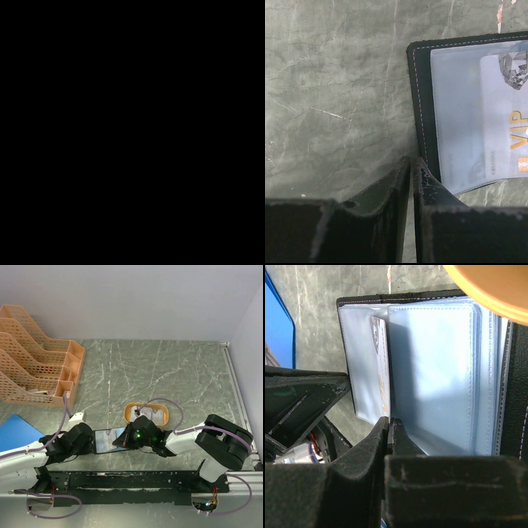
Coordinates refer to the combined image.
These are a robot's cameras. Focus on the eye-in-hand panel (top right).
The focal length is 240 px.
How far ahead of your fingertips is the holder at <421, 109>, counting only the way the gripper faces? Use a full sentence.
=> Counting only the direction the gripper points, the holder at <421, 109> is ahead of the jaw tips by 0.7 in.
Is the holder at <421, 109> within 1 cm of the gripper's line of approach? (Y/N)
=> N
